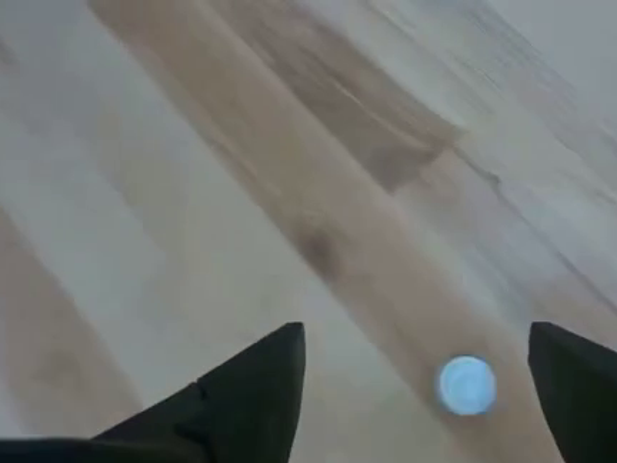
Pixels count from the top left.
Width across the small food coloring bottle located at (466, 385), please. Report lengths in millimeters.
18 millimeters
